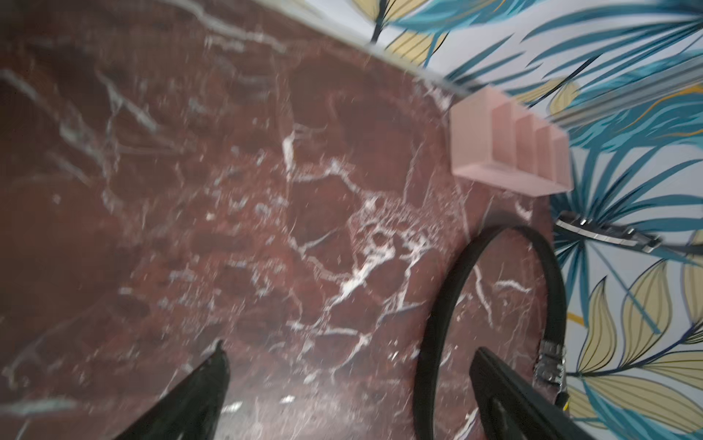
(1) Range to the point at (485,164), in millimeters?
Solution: 378 mm.
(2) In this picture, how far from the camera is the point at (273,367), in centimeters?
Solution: 25.0 cm.
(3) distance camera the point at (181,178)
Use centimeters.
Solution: 22.7 cm.
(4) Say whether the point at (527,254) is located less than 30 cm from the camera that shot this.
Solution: No.
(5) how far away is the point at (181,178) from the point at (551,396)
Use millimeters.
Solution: 747 mm.
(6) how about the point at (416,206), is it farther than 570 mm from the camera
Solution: No.
